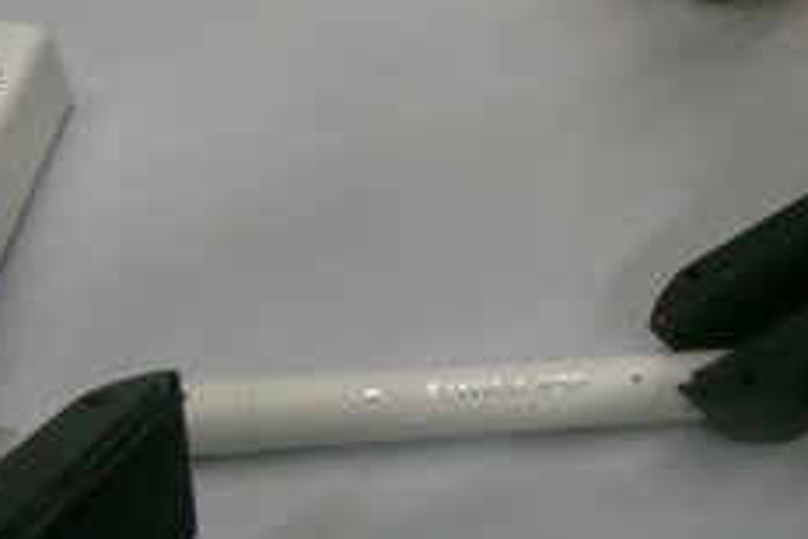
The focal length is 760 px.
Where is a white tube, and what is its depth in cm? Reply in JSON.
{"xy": [274, 414], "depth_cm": 13.1}
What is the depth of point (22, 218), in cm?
15.8
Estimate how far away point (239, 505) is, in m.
0.130
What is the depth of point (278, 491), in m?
0.132
